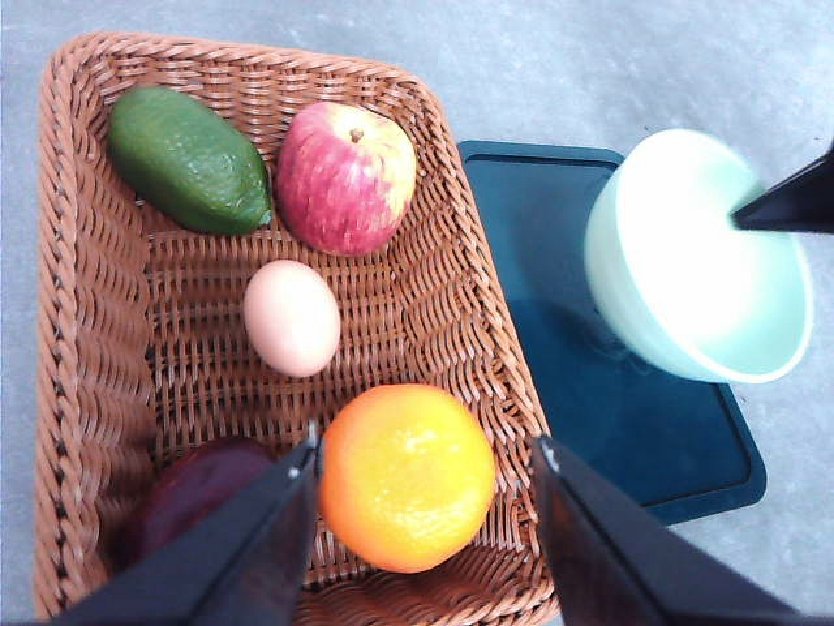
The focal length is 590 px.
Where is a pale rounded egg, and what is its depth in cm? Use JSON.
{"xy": [291, 309], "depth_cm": 26.8}
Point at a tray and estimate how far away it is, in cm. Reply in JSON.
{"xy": [665, 436], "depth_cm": 37.0}
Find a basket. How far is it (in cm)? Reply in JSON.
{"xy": [149, 371], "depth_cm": 27.0}
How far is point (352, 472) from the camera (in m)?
0.232
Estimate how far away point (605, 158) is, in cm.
46.1
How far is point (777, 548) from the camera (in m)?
0.365
